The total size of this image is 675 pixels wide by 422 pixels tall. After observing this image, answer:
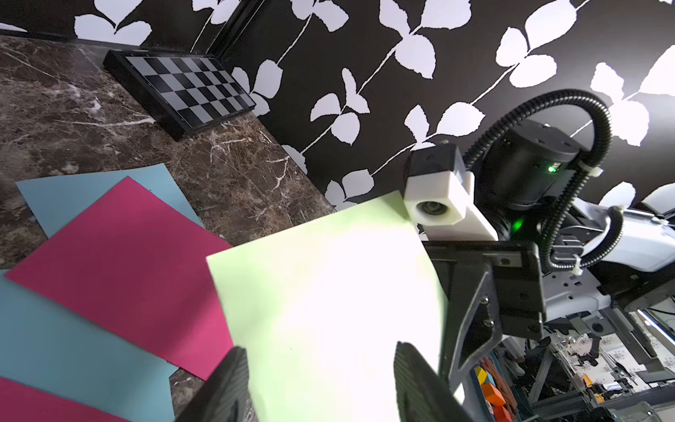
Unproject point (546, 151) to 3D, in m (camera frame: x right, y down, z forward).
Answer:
(0.151, -0.041, 0.211)

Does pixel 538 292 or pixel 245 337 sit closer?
pixel 245 337

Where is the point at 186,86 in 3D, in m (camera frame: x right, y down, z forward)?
(-0.265, -0.204, 0.454)

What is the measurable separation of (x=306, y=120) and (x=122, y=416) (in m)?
0.667

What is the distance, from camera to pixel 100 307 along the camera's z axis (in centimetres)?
22.4

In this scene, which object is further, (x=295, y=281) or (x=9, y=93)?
(x=9, y=93)

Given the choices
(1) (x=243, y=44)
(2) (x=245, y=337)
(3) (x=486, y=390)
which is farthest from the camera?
(3) (x=486, y=390)

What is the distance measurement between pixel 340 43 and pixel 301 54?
104 mm

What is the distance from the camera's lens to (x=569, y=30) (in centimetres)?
59.7

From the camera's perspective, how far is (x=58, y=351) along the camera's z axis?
7.58 inches

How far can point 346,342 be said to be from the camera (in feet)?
0.451

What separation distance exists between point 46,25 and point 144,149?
0.686 ft

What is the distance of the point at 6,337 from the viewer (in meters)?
0.175

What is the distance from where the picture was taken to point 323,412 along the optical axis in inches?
4.82

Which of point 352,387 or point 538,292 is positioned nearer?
point 352,387

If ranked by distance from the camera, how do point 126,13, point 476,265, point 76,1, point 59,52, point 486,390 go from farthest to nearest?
point 486,390, point 126,13, point 76,1, point 59,52, point 476,265

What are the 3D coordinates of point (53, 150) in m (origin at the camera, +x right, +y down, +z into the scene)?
(-0.292, -0.058, 0.259)

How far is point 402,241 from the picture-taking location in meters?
0.176

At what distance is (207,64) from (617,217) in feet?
2.251

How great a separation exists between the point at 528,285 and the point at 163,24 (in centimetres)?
67.6

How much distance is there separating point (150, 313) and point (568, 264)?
1.290 ft

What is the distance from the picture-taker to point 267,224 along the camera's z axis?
47.5 centimetres

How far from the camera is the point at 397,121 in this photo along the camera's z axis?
713 millimetres
